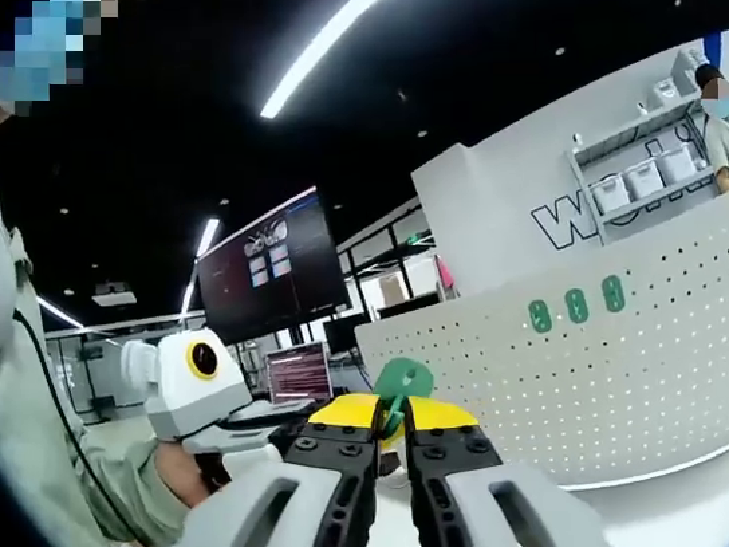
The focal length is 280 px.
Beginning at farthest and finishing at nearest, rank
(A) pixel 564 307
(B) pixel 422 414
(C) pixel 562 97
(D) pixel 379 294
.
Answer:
(D) pixel 379 294 > (C) pixel 562 97 > (A) pixel 564 307 > (B) pixel 422 414

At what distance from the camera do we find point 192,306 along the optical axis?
491.5 cm

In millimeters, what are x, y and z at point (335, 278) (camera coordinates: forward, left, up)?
(721, 73, -12)

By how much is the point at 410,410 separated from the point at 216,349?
14.4cm

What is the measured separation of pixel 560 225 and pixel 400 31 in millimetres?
2181

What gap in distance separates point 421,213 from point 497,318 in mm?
3786

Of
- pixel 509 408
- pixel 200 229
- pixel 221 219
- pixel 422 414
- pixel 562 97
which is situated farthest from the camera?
pixel 200 229

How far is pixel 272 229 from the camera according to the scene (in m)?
0.807

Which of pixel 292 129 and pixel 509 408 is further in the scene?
pixel 292 129

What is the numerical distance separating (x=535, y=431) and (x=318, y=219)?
27.04 inches

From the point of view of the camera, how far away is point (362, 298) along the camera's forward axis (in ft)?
16.286

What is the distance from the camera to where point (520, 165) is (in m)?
2.384

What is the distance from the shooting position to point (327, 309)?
0.729 m

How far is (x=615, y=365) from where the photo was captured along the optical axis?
9.12 inches

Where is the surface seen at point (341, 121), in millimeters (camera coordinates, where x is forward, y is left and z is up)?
(2243, 229, 1334)

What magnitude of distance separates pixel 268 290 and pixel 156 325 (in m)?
5.838

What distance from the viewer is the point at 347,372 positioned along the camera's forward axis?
2570mm

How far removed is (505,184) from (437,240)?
0.957 metres

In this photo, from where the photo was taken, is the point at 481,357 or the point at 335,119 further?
the point at 335,119

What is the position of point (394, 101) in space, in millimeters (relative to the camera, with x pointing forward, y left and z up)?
(2119, -234, 1486)

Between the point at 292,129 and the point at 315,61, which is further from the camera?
the point at 292,129

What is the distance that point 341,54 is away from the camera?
1.533 meters

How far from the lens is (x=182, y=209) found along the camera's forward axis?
2.698 meters
